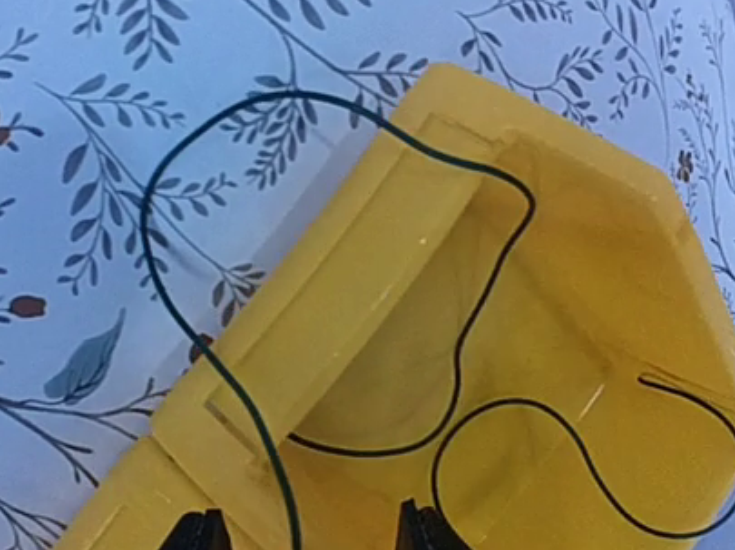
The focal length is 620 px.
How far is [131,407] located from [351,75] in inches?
4.49

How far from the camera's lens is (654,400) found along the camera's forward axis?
22.7cm

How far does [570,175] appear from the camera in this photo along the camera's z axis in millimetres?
144

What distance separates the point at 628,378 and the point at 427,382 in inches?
3.64

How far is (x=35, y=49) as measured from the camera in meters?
0.13

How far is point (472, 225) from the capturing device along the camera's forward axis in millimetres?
200

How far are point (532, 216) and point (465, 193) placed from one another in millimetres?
41

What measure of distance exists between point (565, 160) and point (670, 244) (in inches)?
1.32

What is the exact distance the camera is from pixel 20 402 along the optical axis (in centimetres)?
15.0

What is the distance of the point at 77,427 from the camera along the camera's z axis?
0.16m

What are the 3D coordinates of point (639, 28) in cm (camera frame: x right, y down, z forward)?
(11.3, -9.7, 22.2)

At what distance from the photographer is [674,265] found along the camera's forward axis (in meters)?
0.14

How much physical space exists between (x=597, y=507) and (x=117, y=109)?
22.0cm

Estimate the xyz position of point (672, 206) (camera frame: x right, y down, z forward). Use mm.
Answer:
(72, -15, 134)

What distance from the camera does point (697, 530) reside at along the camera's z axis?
0.634 ft

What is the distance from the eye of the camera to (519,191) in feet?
0.54

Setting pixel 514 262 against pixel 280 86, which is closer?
pixel 280 86

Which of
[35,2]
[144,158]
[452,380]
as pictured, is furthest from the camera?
[452,380]

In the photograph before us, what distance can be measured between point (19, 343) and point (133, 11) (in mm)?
92

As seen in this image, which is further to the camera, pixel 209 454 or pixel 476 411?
pixel 476 411

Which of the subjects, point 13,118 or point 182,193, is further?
point 182,193

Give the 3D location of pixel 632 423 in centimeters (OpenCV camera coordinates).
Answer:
(10.8, 6.1, 23.2)

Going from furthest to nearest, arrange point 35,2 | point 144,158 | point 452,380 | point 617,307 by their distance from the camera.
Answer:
point 452,380 → point 617,307 → point 144,158 → point 35,2
